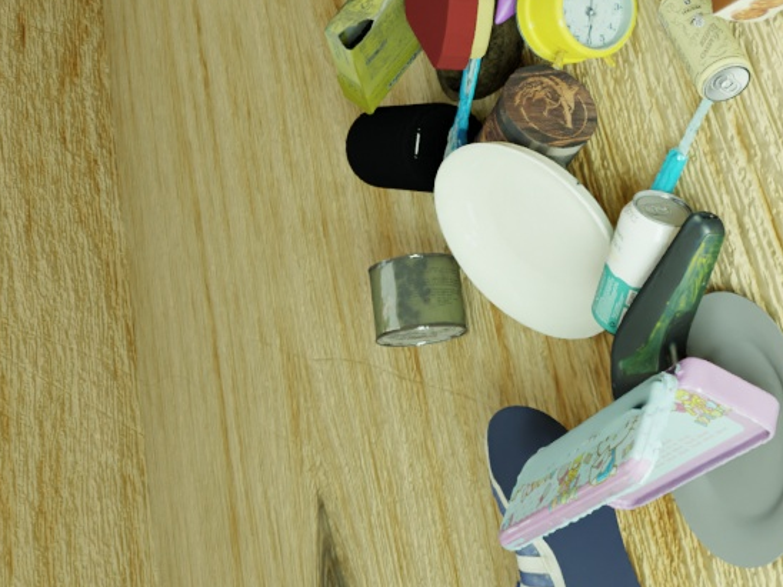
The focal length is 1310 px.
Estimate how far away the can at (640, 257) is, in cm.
92.8
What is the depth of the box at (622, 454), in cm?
85.1
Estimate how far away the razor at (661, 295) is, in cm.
87.8
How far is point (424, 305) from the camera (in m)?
1.236
